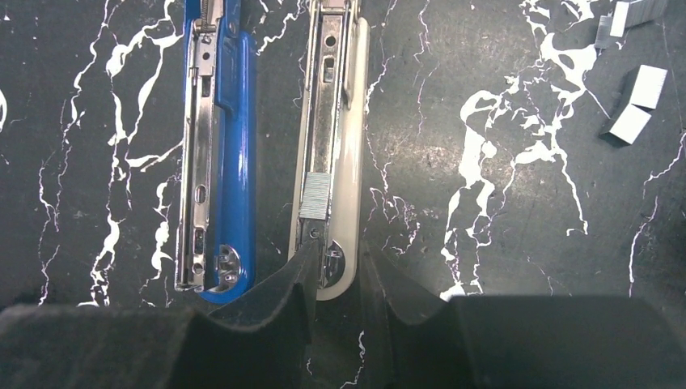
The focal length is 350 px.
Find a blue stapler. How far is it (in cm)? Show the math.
Pixel: (215, 235)
Opposite edges: (183, 151), (254, 152)
Size in pixels = √((254 − 183)² + (152 − 151)²) = 71 px
Real size ≈ 3.7 cm
Distance from the camera = focal length × real size / size in pixels = 350 × 3.7 / 71 = 18.2 cm
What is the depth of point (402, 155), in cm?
19.0
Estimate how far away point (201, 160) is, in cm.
17.7
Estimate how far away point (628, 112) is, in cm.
16.8
